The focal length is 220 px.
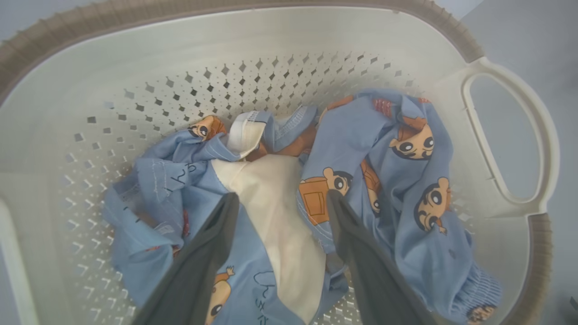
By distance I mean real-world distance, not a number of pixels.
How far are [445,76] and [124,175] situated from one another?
0.792 ft

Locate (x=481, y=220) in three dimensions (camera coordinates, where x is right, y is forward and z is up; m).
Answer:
(0.147, 0.166, -0.050)

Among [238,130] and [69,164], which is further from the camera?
[238,130]

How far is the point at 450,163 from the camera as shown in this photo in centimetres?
17.9

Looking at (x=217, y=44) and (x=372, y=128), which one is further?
(x=372, y=128)

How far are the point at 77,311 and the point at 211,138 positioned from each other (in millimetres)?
130

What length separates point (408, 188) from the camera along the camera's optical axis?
0.561ft

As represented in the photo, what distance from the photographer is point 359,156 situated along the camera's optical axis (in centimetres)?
18.2

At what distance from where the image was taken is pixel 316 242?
191 mm

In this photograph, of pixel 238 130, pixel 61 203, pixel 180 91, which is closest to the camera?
pixel 61 203

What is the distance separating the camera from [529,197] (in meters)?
0.142

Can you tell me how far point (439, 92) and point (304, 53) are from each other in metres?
0.109

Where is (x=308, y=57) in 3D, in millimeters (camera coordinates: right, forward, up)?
(15, 161, 70)

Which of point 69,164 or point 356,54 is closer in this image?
point 69,164

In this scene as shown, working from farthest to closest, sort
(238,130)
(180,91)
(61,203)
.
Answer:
(238,130)
(180,91)
(61,203)

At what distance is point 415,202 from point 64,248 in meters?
0.211

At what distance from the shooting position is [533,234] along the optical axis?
0.142 meters

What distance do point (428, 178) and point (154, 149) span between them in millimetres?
201

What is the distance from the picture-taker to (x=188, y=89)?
144mm

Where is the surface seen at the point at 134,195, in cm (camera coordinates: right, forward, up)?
(-11.2, 16.3, -2.9)

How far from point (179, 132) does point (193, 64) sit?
5.8cm

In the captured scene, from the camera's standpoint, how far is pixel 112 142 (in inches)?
5.34

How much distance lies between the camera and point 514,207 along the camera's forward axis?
0.489ft
